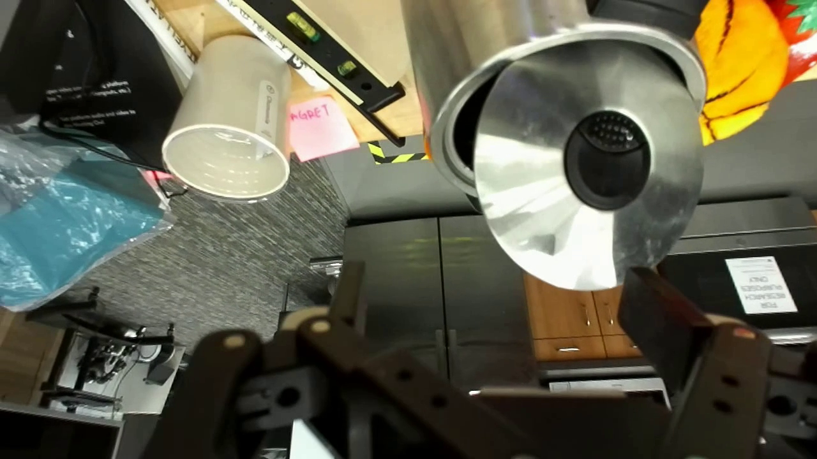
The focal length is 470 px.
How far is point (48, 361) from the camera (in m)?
2.828
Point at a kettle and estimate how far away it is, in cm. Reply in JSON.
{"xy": [563, 90], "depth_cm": 17.6}
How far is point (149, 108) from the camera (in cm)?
44.4
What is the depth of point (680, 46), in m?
0.169
